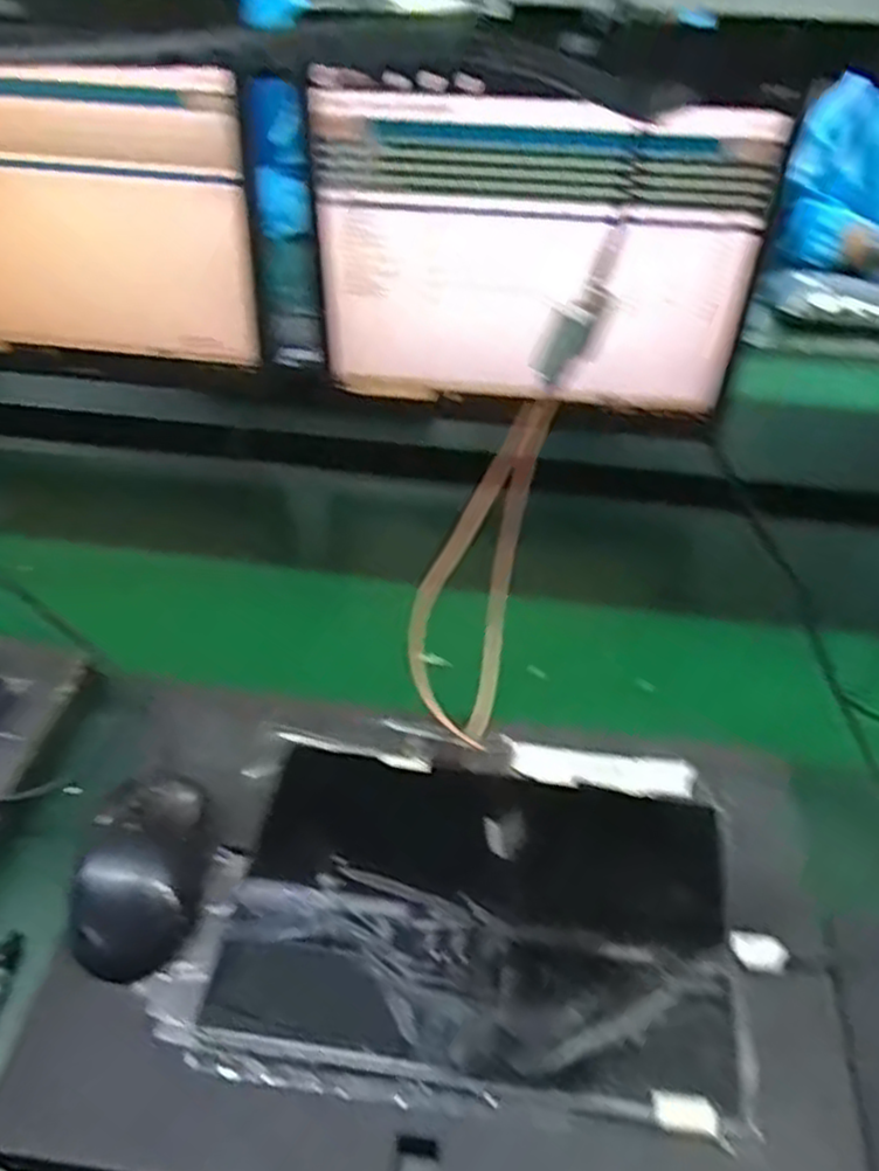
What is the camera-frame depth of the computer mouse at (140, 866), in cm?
45.6
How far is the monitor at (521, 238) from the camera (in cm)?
67.4
